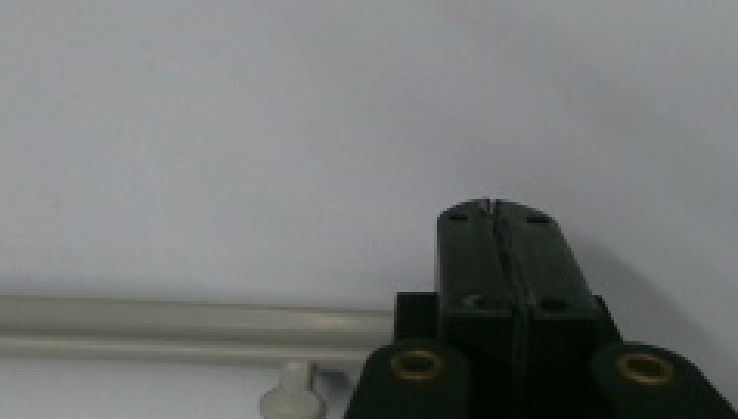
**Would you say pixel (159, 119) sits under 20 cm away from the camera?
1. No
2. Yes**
2. Yes

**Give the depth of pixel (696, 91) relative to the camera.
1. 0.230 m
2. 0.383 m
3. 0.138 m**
3. 0.138 m

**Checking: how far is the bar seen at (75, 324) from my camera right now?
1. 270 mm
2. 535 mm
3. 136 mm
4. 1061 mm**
3. 136 mm

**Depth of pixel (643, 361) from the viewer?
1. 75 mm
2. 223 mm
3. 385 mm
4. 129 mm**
1. 75 mm

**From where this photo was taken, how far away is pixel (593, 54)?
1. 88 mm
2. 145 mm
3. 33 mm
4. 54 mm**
2. 145 mm

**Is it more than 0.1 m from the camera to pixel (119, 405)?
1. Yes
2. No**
1. Yes

